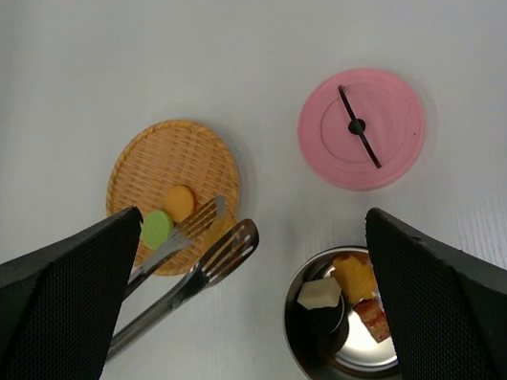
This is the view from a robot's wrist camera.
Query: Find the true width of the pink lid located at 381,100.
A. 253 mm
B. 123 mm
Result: B
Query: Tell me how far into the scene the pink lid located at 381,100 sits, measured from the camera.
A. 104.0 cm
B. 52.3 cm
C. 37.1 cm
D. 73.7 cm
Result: C
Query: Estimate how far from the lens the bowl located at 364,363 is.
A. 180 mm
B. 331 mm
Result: B
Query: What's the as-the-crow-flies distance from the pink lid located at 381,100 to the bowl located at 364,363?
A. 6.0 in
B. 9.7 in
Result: B
